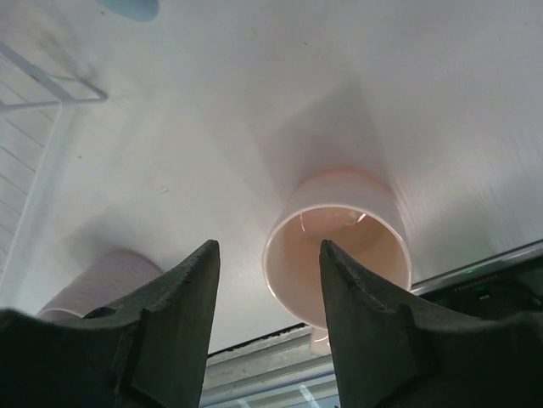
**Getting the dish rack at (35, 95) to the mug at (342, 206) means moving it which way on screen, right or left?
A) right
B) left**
A)

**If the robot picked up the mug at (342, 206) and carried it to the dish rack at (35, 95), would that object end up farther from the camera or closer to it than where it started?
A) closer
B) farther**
B)

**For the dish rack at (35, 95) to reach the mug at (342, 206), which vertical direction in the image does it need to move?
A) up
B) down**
B)

